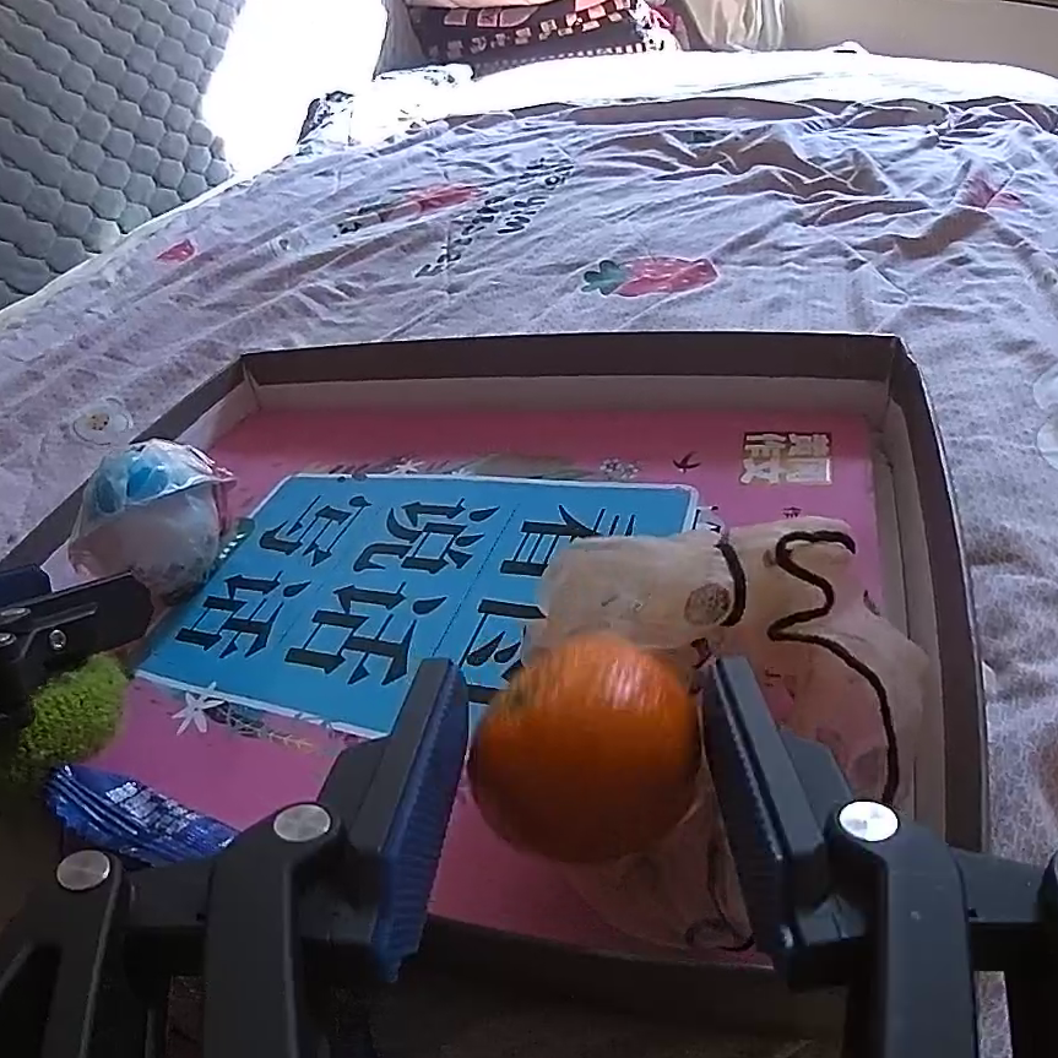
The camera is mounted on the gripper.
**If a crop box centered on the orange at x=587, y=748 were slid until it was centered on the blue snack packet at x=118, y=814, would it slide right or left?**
left

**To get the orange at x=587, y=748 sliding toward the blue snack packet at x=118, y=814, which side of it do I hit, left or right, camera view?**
right

